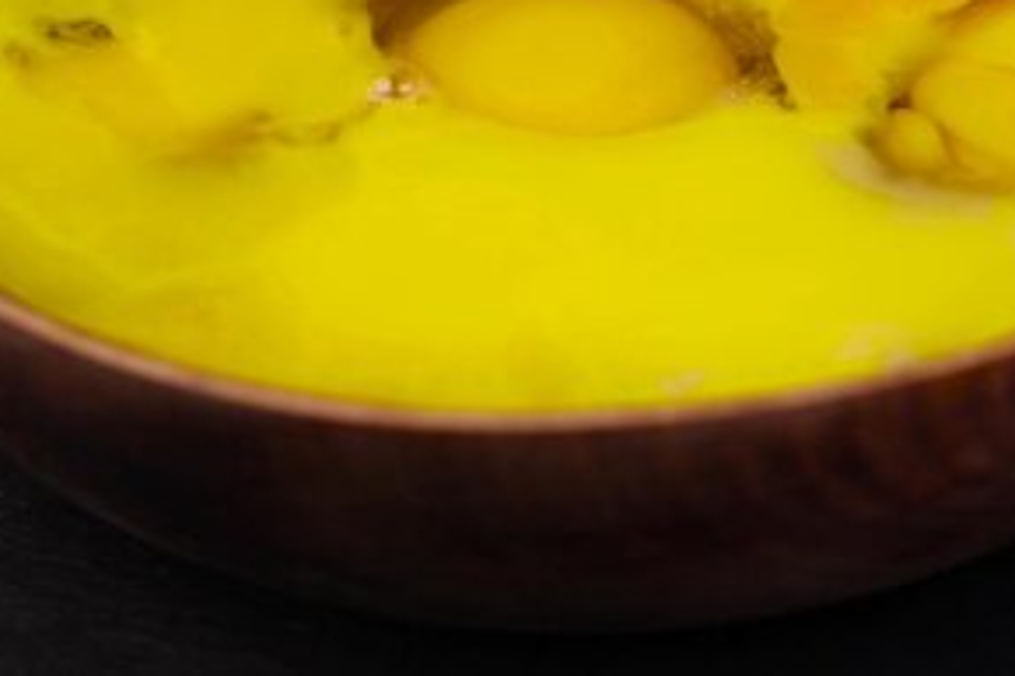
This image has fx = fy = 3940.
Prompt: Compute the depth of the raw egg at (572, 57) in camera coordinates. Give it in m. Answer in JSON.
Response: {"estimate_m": 0.465}

